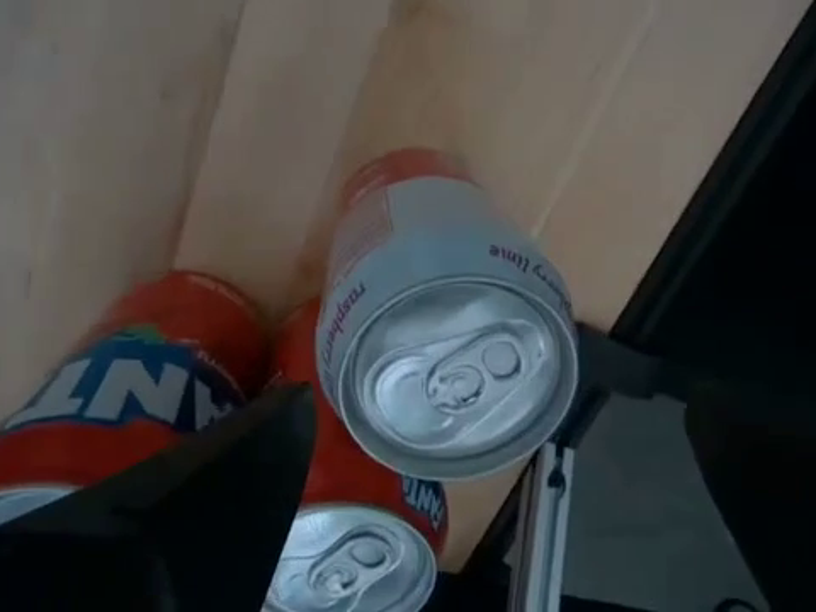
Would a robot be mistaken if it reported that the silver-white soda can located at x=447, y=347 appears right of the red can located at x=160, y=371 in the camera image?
No
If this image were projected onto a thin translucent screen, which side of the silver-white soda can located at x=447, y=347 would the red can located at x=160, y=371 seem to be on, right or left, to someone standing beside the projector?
Left
